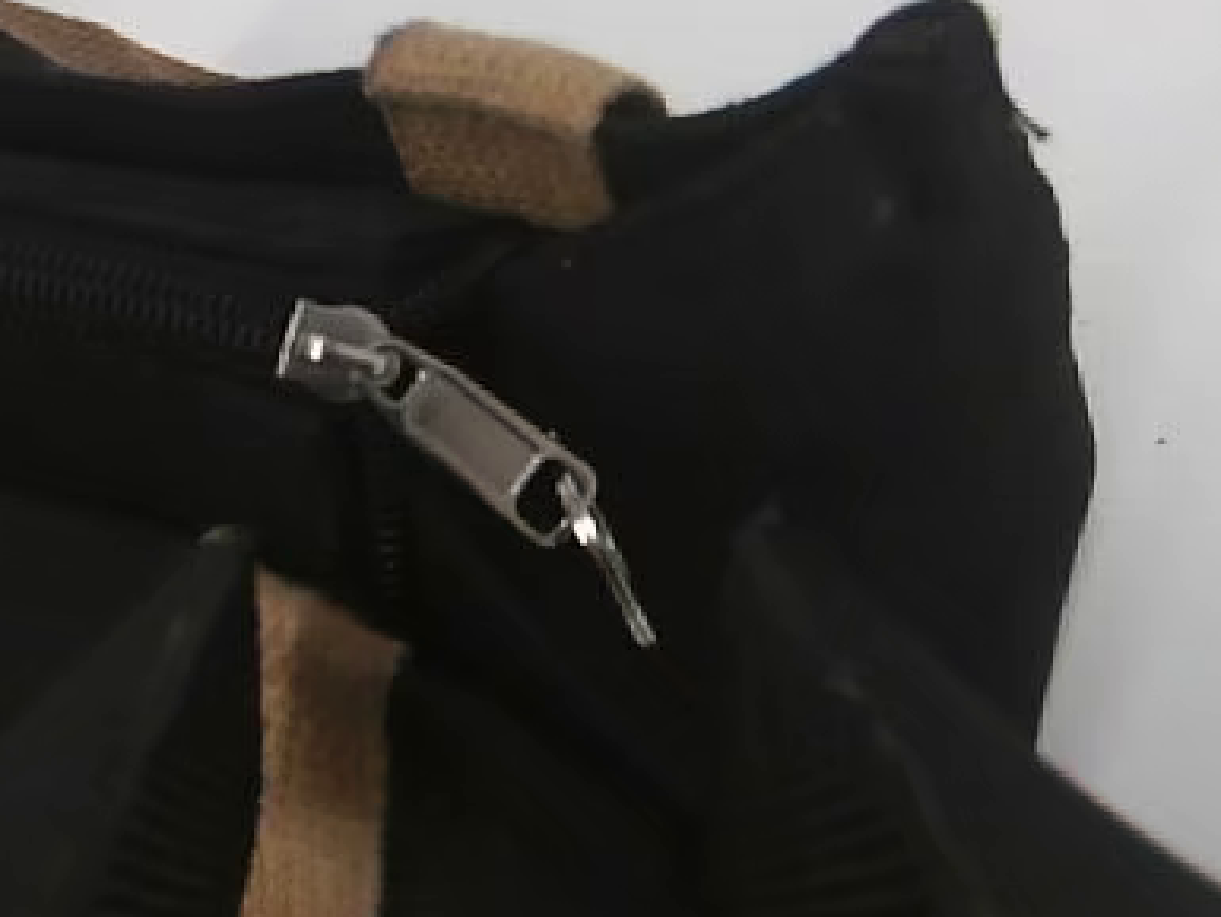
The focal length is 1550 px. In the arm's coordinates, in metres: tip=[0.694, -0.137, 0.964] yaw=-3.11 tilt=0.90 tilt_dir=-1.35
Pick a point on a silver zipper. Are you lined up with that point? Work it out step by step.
Silver zipper: pixel (429, 414)
Going straight down, the gripper lands at: (695, 909)
Offset right in the picture ≈ -0.005 m
Offset up in the picture ≈ 0.022 m
Picture right, in the arm's axes = (cos(yaw), sin(yaw)) = (cos(-3.11), sin(-3.11)) = (-1.000, -0.032)
Picture up, in the arm's axes = (-sin(yaw), cos(yaw)) = (0.032, -1.000)
Move = offset right * picture right + offset up * picture up = -0.005 * (-1.000, -0.032) + 0.022 * (0.032, -1.000) = (0.006, -0.022) m
New position = tip + move = (0.694, -0.137) + (0.006, -0.022) = (0.700, -0.159) m
Length of the move = sqrt(0.006^2 + (-0.022)^2) = 0.023 m
Lined up (within 0.02 m)? 0.023 >= 0.02, so no
